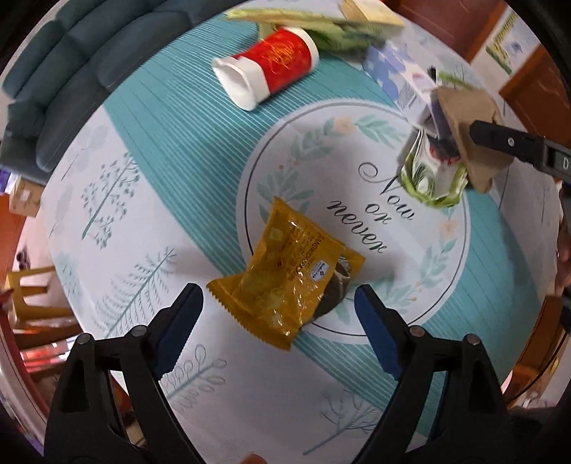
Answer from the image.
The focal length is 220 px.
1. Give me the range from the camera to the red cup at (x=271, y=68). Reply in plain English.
I'd say 15.7 cm.
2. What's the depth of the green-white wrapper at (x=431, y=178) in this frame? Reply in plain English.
The camera is 16.6 cm from the green-white wrapper at (x=431, y=178).
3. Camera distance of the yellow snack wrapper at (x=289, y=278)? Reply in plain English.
Estimated at 15.0 cm.
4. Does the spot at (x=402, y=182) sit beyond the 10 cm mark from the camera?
yes
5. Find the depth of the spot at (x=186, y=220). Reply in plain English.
I'd say 18.7 cm.
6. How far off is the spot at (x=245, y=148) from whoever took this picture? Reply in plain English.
I'd estimate 19.5 cm.
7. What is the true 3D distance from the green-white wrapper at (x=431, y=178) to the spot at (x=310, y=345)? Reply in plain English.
I get 18.4 cm.
